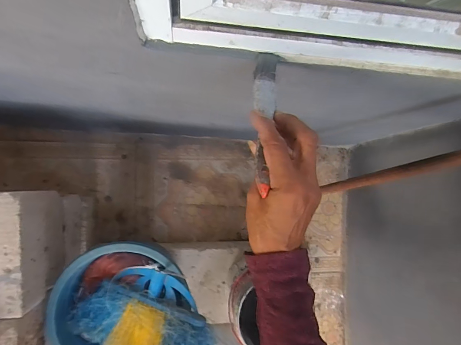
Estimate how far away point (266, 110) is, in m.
0.321
